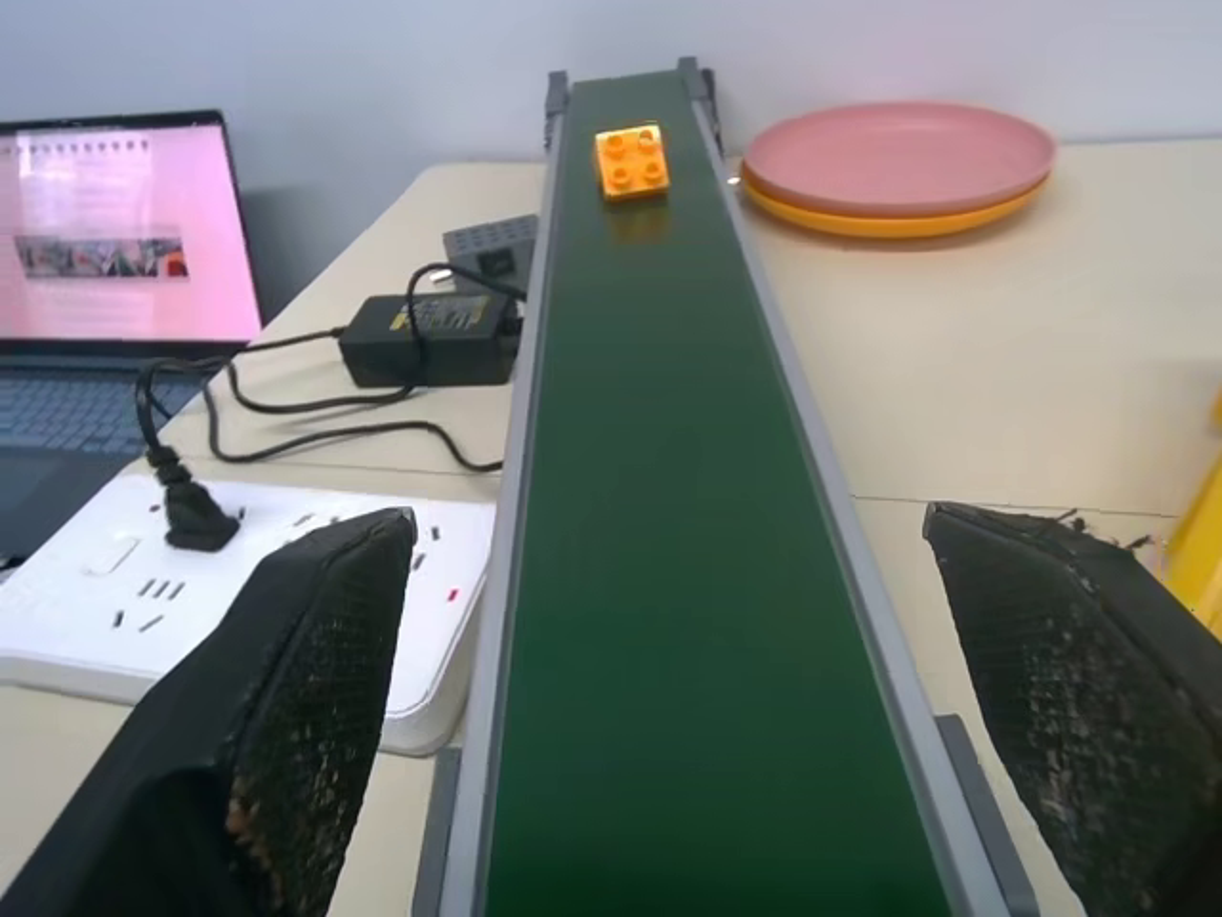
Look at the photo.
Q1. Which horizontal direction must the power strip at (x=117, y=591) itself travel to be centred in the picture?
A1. Right.

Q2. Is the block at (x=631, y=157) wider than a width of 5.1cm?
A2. No.

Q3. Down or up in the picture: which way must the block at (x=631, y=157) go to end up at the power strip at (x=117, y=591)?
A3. Down.

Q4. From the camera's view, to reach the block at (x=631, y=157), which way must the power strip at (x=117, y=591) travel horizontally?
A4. Right.

